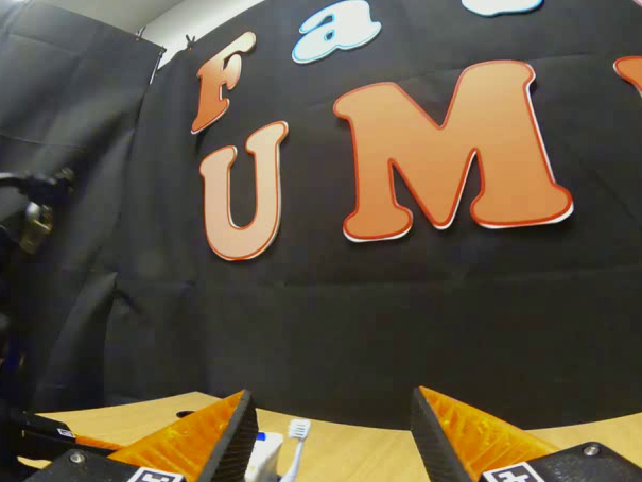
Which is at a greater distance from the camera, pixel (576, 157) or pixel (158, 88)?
pixel (158, 88)
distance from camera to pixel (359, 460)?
42.4 centimeters
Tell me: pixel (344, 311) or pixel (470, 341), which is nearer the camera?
pixel (470, 341)
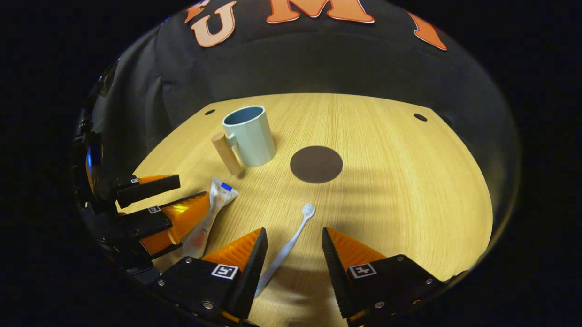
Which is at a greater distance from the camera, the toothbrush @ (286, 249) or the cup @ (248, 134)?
the cup
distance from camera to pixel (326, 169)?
22.4 centimeters
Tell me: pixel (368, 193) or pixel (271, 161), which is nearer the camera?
pixel (368, 193)
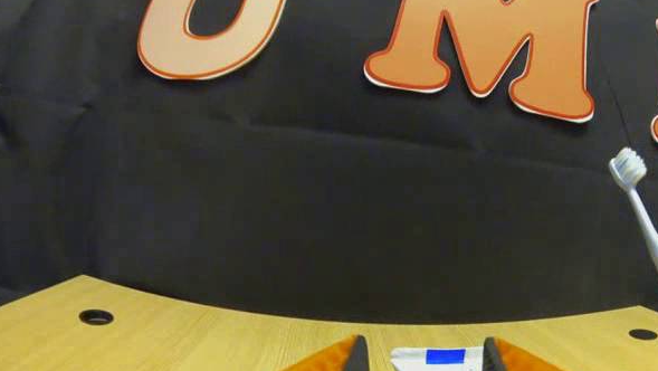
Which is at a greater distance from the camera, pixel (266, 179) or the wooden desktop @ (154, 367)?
pixel (266, 179)
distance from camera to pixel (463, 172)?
51.9 centimeters
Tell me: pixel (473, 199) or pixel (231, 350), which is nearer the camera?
pixel (231, 350)
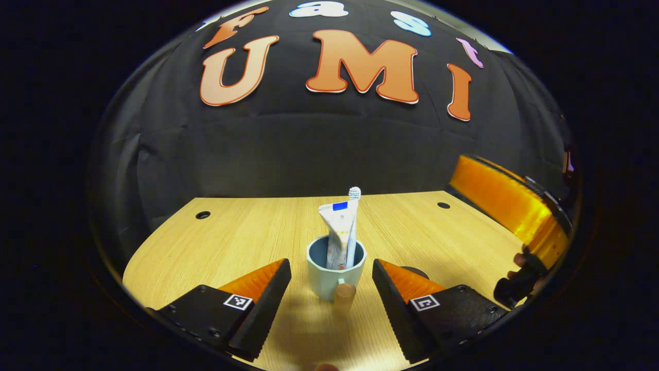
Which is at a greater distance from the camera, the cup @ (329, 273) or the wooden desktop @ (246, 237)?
the wooden desktop
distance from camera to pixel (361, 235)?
39.7 centimeters
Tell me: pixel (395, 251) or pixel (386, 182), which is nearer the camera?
pixel (395, 251)
